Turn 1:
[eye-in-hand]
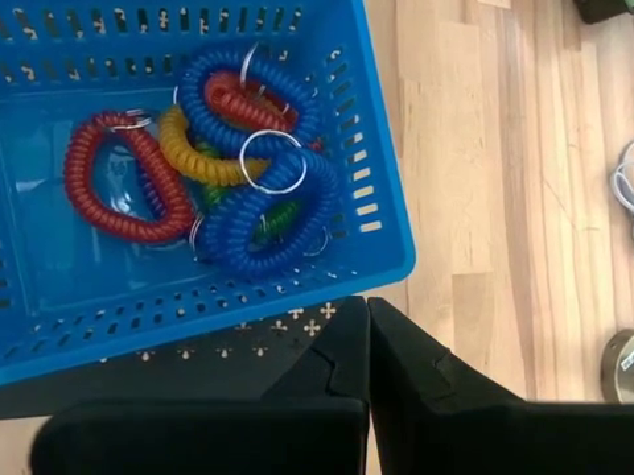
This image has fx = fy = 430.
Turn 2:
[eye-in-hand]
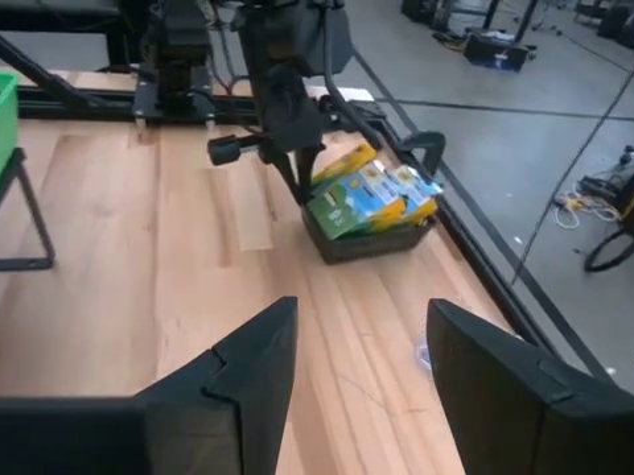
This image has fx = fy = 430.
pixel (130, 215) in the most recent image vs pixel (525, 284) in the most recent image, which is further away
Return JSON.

{"result": "pixel (525, 284) in the most recent image"}

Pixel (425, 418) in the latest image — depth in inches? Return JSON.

{"result_in": 15}

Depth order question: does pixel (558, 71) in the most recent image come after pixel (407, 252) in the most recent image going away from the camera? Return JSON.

{"result": true}

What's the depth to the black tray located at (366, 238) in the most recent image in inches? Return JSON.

{"result_in": 20}

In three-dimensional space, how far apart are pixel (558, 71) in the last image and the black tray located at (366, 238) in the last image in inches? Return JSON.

{"result_in": 194}

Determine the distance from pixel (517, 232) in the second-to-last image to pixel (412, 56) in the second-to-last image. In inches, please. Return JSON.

{"result_in": 8}

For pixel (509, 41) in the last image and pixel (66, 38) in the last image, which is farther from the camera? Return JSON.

{"result": "pixel (509, 41) in the last image"}

